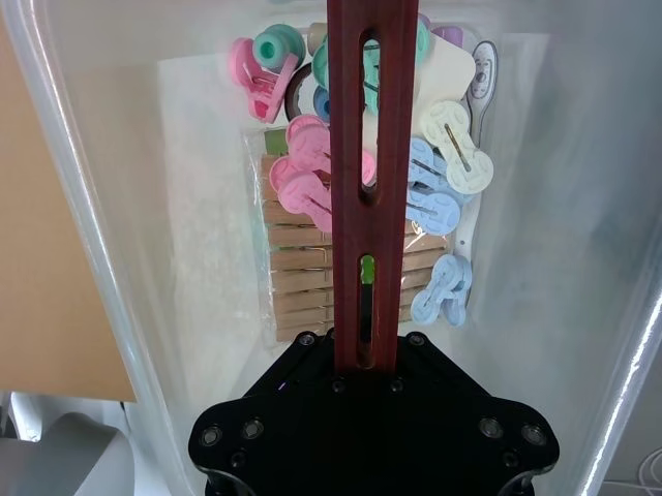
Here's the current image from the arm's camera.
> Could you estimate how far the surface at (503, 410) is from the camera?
0.114 meters or so.
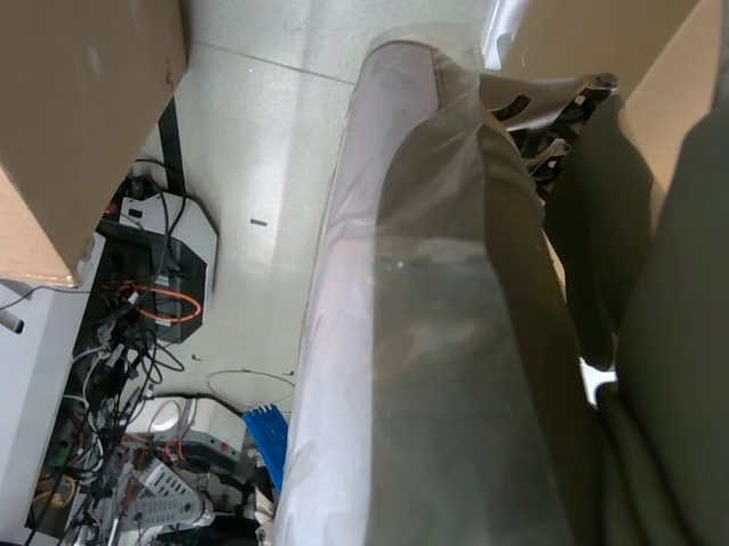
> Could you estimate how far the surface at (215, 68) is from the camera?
0.759 meters or so.
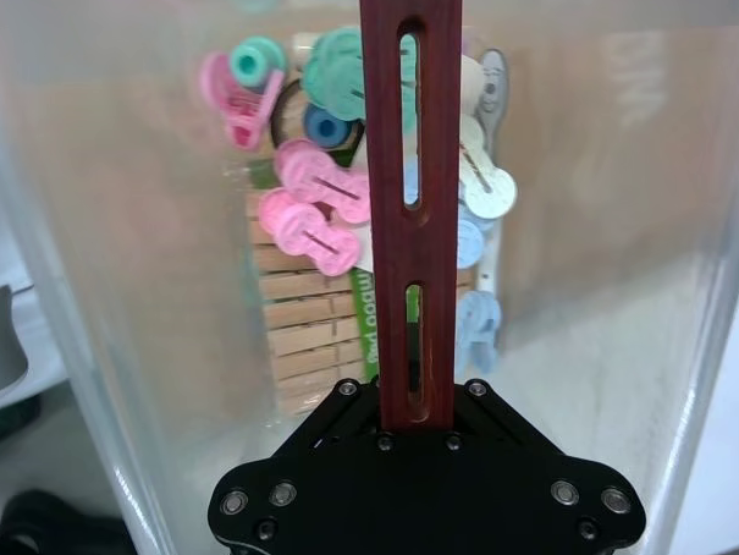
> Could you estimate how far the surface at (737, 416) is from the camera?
0.430 meters or so.
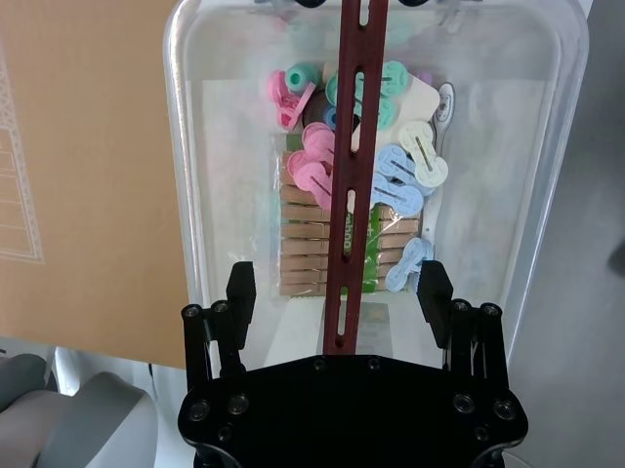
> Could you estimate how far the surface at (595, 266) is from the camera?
0.997 meters or so.
